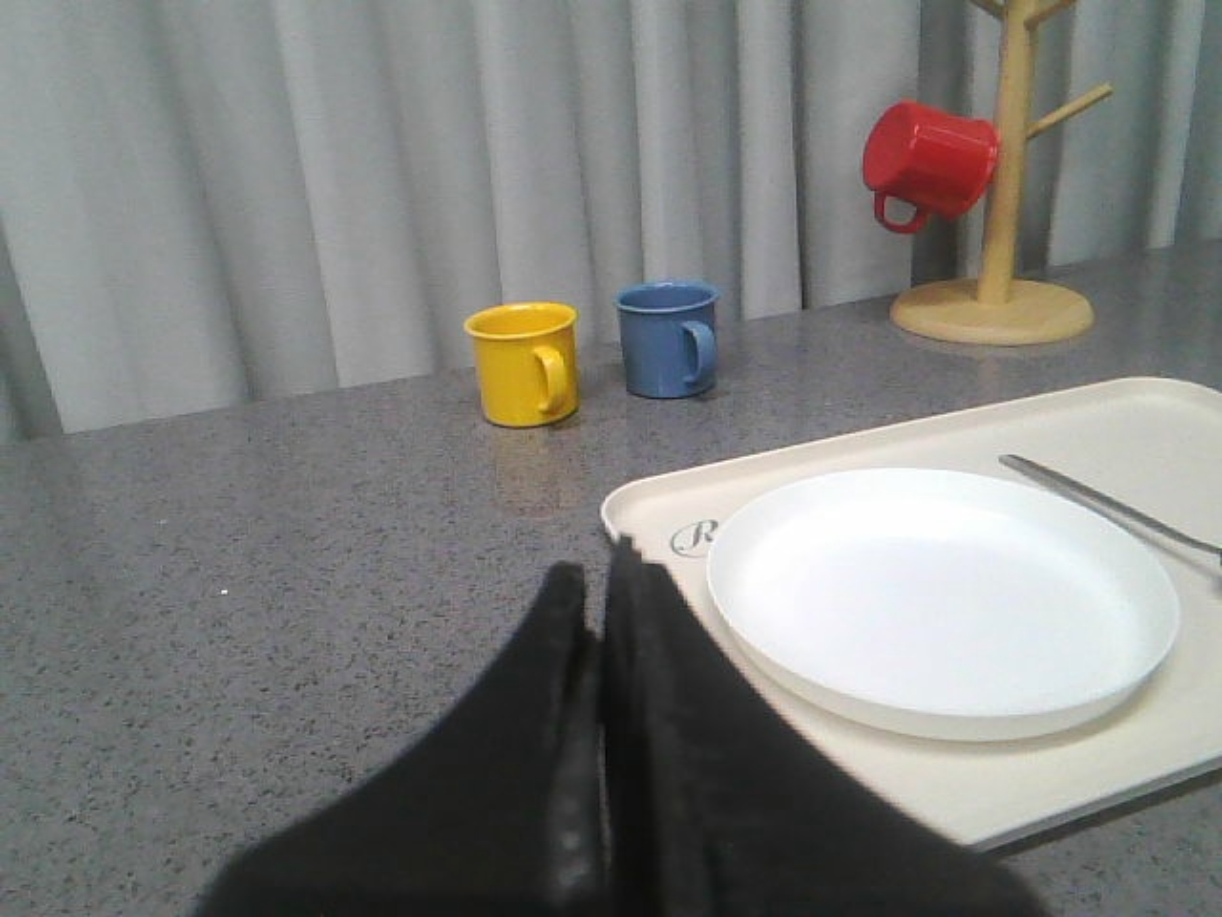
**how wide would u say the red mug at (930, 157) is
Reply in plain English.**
That'd be about 0.094 meters.

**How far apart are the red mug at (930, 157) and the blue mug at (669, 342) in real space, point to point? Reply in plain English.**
About 0.231 meters.

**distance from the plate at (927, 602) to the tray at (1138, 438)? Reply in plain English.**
I'd say 0.222 meters.

